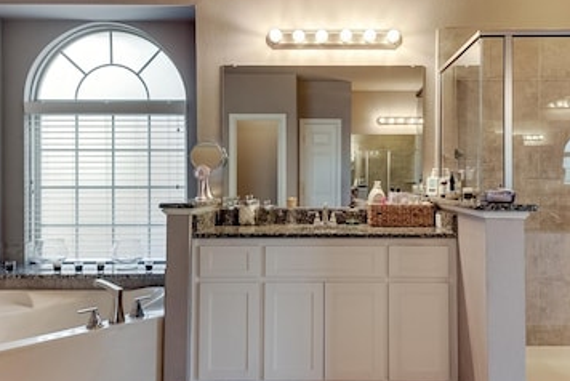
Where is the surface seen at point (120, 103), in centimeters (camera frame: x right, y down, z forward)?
(-115, -62, 336)

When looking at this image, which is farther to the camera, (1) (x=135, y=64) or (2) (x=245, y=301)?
(1) (x=135, y=64)

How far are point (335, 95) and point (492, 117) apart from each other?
3.11 feet

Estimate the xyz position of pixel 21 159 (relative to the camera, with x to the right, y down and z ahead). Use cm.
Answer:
(-182, -22, 338)

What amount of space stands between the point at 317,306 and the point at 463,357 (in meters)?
0.75

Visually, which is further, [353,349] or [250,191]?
[250,191]

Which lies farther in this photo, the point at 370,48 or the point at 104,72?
the point at 104,72

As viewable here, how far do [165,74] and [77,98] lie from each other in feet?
2.12

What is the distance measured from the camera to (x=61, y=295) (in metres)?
2.93

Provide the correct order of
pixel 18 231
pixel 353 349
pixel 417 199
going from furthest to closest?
1. pixel 18 231
2. pixel 417 199
3. pixel 353 349

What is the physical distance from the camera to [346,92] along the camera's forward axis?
290 centimetres

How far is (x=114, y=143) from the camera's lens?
3398 millimetres

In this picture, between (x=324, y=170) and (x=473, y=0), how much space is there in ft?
4.61

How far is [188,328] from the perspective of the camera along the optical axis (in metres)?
2.35

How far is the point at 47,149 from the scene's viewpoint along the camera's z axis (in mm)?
3410

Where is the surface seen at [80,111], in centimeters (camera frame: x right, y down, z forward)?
(-142, -56, 338)

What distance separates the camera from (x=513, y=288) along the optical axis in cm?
188

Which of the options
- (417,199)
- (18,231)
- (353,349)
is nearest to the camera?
(353,349)

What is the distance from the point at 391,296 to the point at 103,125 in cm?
234

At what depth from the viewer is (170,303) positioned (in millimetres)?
2344

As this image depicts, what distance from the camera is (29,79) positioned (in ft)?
11.0

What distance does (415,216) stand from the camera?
8.19 ft

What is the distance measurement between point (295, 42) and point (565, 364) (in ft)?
7.93
